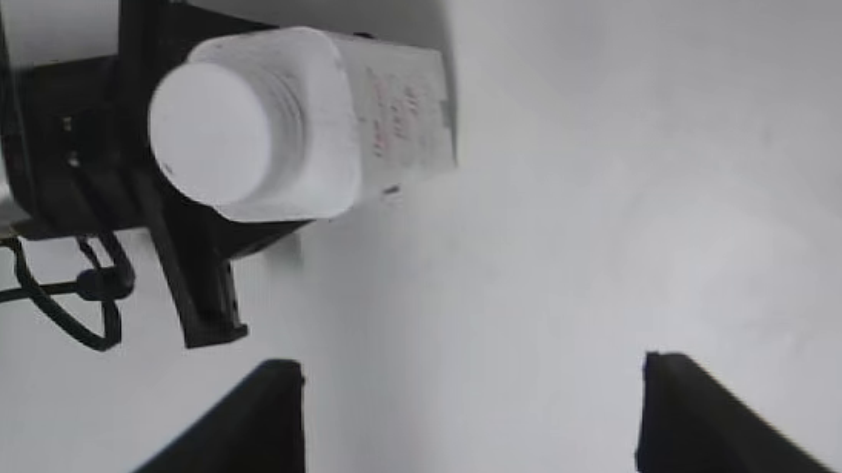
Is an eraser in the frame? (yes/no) no
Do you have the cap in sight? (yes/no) yes
